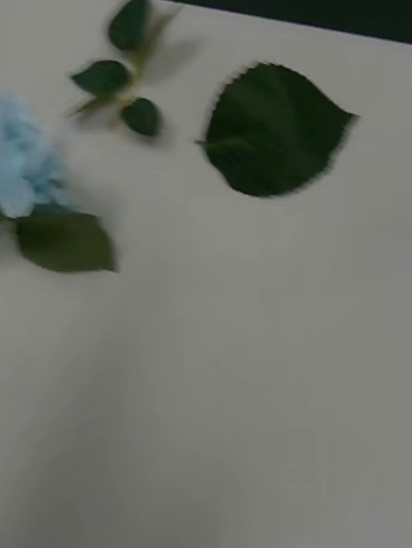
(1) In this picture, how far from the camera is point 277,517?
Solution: ~31.2cm
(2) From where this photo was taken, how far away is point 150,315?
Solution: ~37.7cm
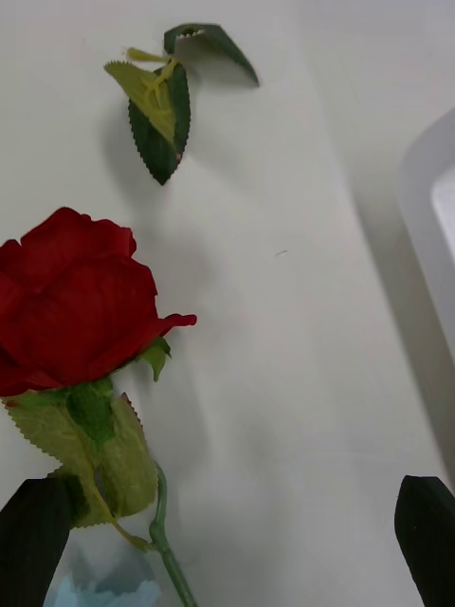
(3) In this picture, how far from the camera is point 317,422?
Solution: ~18.7cm
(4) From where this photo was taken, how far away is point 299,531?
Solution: ~18.4cm
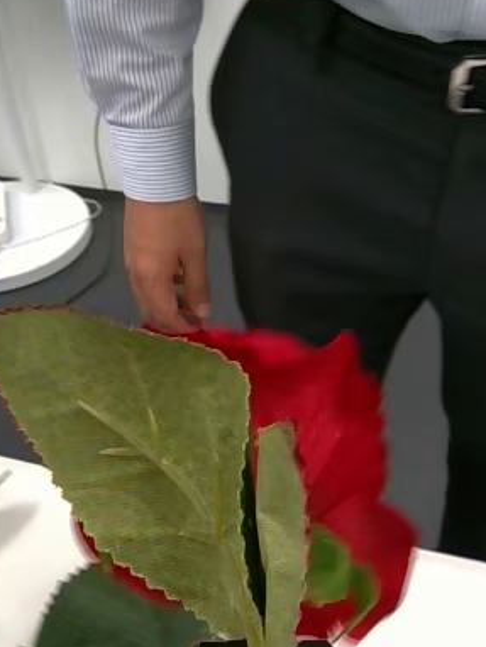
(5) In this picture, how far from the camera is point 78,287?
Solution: ~182.7cm
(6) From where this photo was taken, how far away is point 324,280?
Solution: ~58.6cm
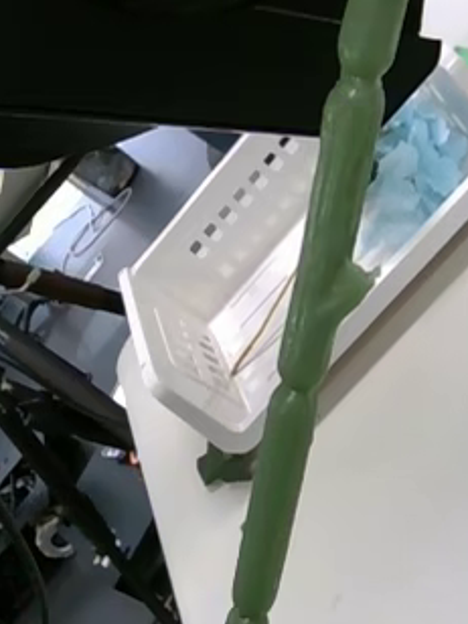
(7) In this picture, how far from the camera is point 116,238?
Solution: ~386.0cm
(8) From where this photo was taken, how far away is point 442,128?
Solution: ~67.3cm
